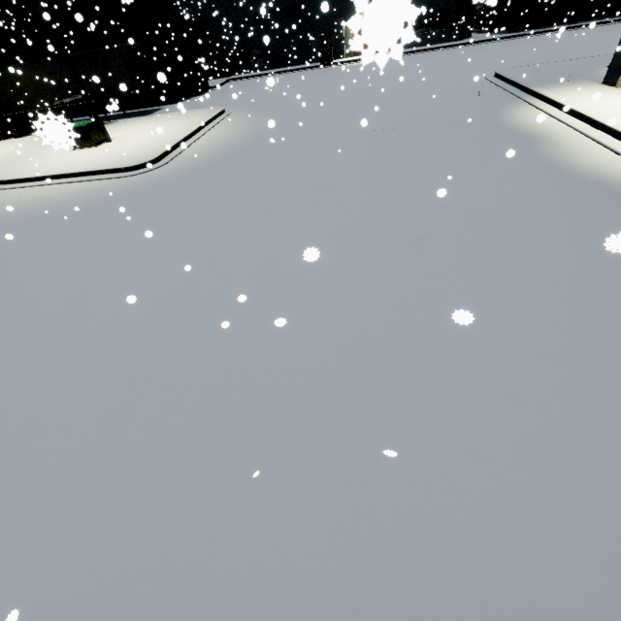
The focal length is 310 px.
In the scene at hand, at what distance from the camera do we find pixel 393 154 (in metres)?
10.2

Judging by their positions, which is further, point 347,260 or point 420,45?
point 420,45

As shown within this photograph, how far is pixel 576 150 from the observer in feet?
27.9

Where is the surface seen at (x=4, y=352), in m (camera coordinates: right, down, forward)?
(-5.44, 0.75, 5.52)

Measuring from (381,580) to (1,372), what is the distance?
6.40 metres

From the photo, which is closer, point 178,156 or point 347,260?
point 347,260

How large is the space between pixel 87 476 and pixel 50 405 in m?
1.57

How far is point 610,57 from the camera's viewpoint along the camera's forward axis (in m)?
15.3

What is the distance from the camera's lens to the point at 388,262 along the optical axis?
593 centimetres

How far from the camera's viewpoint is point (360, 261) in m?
6.07

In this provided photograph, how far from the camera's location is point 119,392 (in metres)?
4.52

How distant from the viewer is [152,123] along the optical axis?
734 inches

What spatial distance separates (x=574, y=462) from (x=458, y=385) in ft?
4.11

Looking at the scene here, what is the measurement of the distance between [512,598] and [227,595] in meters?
2.36

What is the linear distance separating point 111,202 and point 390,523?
1198cm

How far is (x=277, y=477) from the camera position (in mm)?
3379

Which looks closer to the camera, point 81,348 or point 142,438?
point 142,438

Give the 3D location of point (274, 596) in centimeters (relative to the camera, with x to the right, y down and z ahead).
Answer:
(-31, 246, 268)

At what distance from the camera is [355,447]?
3502 mm

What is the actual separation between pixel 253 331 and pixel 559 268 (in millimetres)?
5208

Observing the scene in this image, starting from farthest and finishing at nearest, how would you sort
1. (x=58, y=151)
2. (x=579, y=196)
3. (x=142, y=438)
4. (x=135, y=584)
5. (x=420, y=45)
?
(x=420, y=45) → (x=58, y=151) → (x=579, y=196) → (x=142, y=438) → (x=135, y=584)

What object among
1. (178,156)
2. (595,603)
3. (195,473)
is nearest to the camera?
(595,603)

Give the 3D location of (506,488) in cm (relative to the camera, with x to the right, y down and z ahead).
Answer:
(191, 173, 302)
